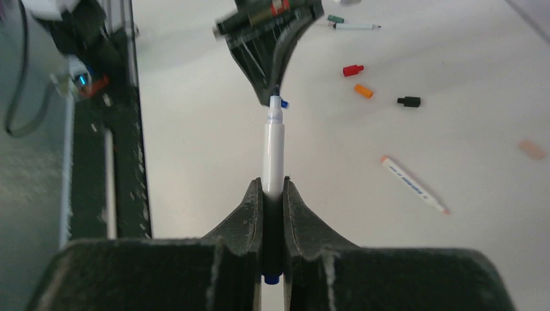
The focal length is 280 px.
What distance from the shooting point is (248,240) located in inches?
3.00

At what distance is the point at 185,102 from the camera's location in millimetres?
491

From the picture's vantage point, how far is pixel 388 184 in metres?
0.396

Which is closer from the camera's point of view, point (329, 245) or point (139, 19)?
point (329, 245)

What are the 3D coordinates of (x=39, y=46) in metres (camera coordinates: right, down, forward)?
(-0.506, -0.231, 0.588)

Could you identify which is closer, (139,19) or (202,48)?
(202,48)

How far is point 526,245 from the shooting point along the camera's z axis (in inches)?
13.63

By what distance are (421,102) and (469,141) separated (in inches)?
3.57

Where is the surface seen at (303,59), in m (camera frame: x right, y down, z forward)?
(0.048, -0.174, 0.506)

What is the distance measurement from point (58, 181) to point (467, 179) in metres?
0.620

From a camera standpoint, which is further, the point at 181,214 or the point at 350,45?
the point at 350,45

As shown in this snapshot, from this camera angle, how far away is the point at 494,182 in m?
0.382

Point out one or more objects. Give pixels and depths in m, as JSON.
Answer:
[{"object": "loose red cap", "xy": [352, 70], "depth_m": 0.476}, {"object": "spare white pen", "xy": [414, 184], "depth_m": 0.388}]

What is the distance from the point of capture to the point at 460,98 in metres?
0.443

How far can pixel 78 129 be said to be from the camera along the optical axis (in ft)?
1.589

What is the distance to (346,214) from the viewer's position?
15.13 inches

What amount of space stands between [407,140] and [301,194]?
0.597 ft

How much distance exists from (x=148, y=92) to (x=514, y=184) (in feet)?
1.954
